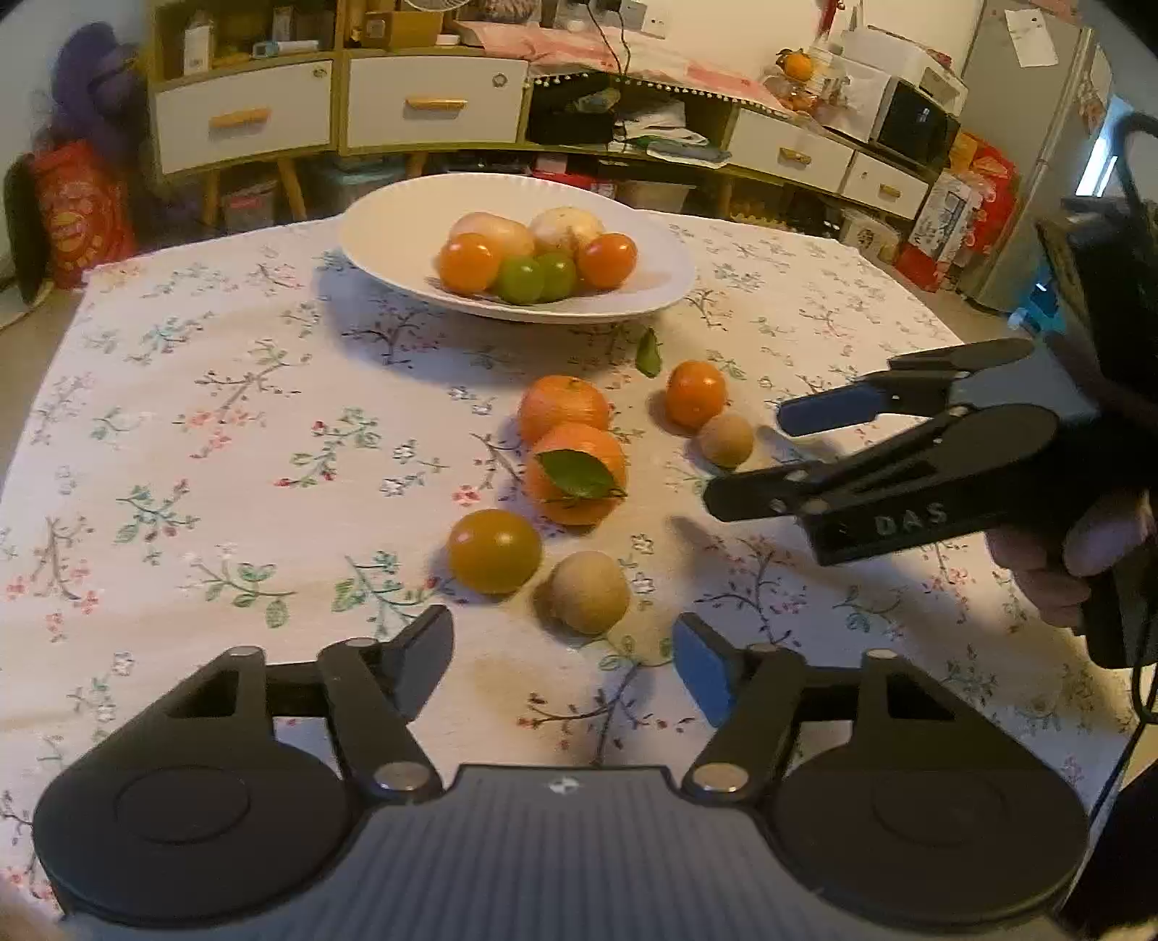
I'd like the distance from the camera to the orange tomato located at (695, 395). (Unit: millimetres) 246 millimetres
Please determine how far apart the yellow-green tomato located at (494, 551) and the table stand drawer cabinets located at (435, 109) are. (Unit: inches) 41.9 inches
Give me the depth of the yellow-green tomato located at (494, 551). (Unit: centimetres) 16.9 centimetres
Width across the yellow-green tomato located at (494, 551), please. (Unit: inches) 1.2 inches
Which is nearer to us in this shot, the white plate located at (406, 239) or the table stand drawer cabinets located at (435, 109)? the white plate
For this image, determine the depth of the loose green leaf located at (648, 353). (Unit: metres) 0.292 metres
